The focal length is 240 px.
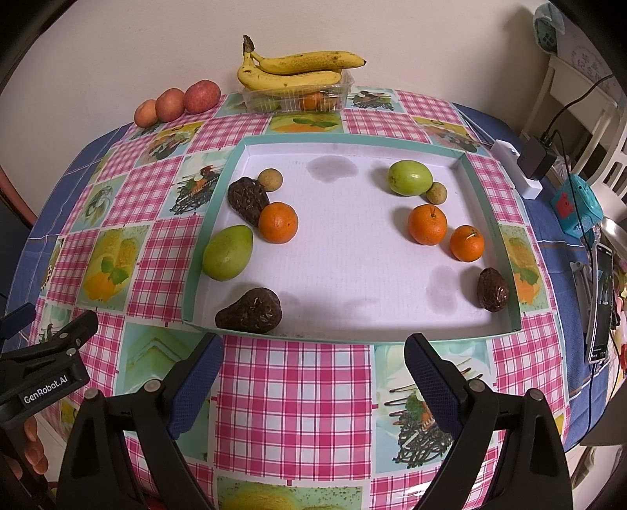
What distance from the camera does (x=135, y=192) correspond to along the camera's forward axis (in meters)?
0.28

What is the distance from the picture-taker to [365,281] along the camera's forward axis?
20.2 cm

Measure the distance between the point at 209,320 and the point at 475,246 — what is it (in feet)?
0.81

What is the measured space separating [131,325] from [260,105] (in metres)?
0.36

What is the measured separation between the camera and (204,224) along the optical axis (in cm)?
20.5

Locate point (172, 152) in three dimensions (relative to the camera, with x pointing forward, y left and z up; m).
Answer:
(0.308, 0.225, 0.188)

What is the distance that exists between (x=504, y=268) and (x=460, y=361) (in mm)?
101

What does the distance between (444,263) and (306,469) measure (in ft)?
0.71

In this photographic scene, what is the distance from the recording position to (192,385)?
0.232 feet

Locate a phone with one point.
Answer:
(600,306)

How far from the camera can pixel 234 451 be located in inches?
5.60

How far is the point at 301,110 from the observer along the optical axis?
32.9cm

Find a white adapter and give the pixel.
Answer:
(515, 169)

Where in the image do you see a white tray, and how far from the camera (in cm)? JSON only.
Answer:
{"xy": [353, 290], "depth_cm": 19.9}

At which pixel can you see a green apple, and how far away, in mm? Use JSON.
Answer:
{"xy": [410, 179], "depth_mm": 215}

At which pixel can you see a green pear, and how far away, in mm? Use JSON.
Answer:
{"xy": [227, 253], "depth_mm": 181}

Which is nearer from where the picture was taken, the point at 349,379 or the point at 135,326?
the point at 349,379

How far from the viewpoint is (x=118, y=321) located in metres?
0.19

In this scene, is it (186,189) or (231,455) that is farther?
(186,189)

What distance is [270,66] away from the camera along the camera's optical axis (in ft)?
0.95

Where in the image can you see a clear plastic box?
(298, 98)

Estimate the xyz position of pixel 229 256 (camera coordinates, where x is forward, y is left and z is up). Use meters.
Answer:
(0.182, 0.065, 0.010)

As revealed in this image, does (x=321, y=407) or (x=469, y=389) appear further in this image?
(x=321, y=407)
